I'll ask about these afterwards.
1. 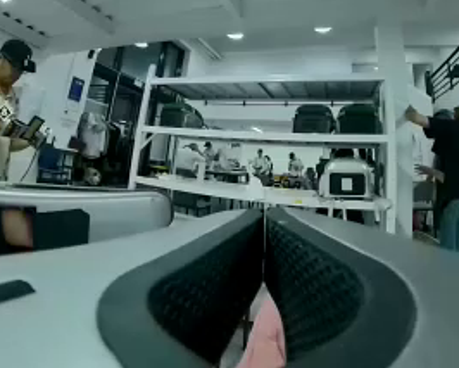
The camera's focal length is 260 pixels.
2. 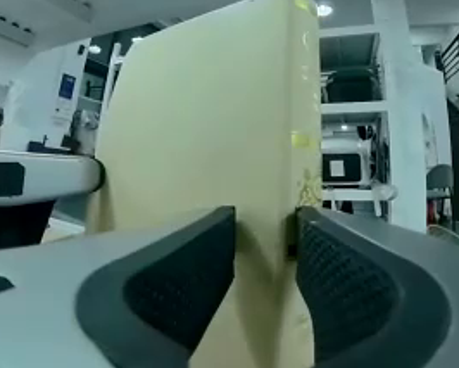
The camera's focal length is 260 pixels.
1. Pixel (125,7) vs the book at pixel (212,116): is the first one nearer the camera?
no
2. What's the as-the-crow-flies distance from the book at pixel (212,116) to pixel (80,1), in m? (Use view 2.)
3.68 m
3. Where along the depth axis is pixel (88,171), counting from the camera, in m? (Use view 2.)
0.17 m
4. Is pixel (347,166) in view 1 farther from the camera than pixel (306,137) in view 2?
yes
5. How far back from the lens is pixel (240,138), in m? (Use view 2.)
0.12 m
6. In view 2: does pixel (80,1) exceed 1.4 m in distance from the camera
yes
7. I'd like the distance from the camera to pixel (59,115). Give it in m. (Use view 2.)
4.52 m
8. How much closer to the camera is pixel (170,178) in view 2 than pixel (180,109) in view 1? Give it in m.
2.00 m
